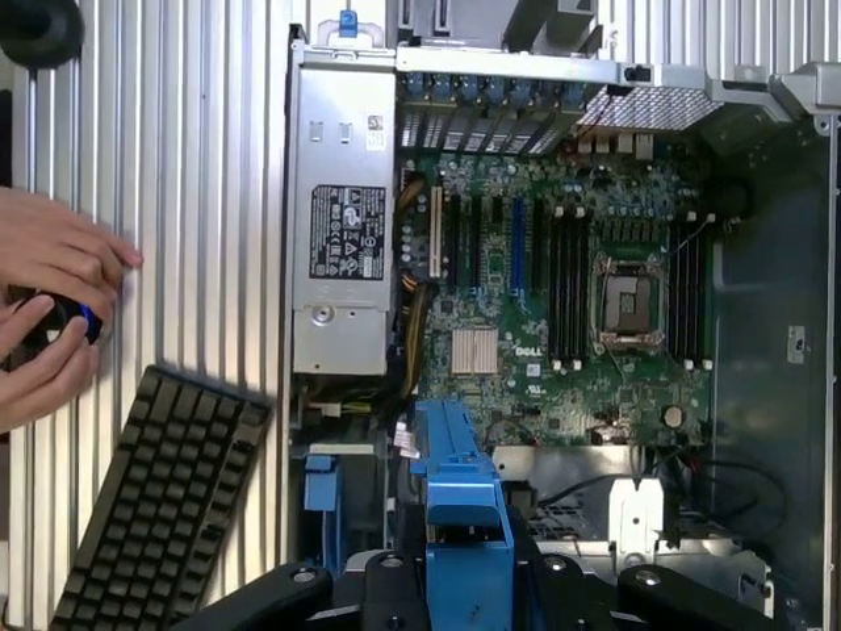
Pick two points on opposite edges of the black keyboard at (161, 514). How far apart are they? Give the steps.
Actual span ≈ 11.9 cm
Edges: (100, 491), (223, 538)
Span in the image = √((223 - 100)² + (538 - 491)²) = 132 px
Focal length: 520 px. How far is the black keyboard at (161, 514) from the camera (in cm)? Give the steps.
Depth = focal length · actual span / span in the image = 520 · 11.9 / 132 = 46.9 cm
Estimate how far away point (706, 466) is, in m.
0.518
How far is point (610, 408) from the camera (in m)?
0.517
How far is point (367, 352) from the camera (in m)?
0.354
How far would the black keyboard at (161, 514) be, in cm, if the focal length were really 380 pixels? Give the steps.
Depth = focal length · actual span / span in the image = 380 · 11.9 / 132 = 34.3 cm
